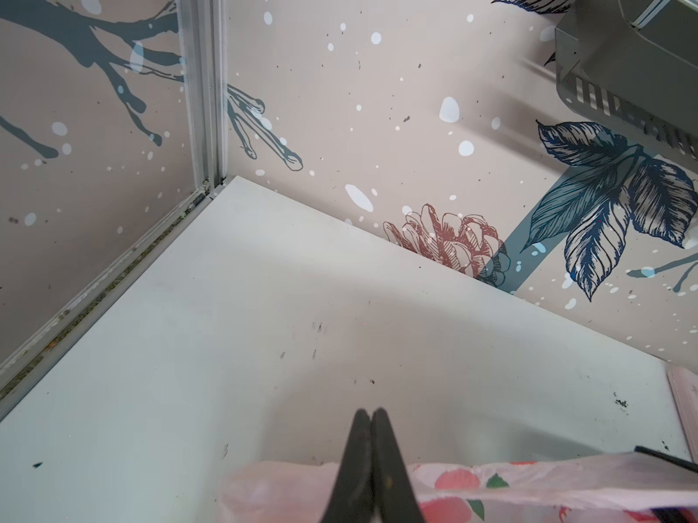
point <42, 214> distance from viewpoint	0.33 meters
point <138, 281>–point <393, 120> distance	0.41 meters
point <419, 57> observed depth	0.38 meters
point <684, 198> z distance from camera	0.41 meters
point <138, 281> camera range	0.39 meters
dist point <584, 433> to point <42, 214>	0.75 meters
